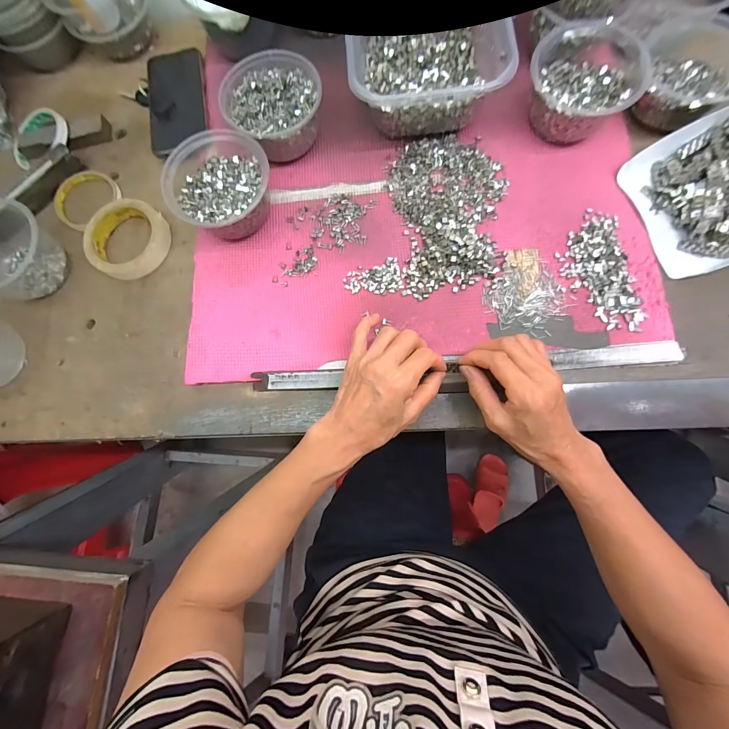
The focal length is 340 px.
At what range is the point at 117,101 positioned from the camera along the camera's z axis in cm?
47.0

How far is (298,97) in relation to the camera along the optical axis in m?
0.394

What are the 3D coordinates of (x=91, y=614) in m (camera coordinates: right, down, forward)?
(-0.312, 0.285, 0.383)

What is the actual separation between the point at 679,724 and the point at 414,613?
0.209 m

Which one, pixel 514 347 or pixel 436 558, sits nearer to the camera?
pixel 514 347

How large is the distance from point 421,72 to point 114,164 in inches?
16.64

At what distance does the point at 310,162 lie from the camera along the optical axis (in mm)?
422

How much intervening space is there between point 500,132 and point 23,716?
82.0cm

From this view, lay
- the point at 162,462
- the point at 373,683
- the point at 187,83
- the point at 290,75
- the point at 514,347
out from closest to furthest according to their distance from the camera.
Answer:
the point at 373,683
the point at 514,347
the point at 290,75
the point at 187,83
the point at 162,462

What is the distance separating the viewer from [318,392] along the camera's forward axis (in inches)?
14.74

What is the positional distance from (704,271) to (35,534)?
39.02 inches

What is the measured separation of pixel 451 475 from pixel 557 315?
750 millimetres

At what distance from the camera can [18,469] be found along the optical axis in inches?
28.20

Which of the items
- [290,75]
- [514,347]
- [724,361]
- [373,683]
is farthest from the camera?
[290,75]

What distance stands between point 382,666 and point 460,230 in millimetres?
405

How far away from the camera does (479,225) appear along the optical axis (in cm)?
38.9

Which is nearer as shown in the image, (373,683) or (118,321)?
(373,683)

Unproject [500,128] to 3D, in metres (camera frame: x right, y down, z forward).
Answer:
(0.166, -0.288, 0.409)

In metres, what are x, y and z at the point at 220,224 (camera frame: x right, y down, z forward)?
(-0.155, -0.152, 0.363)

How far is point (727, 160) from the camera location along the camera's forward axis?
0.347 m

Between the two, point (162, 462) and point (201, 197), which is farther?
point (162, 462)

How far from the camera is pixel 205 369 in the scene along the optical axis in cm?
37.5

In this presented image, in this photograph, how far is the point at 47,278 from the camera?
417 millimetres
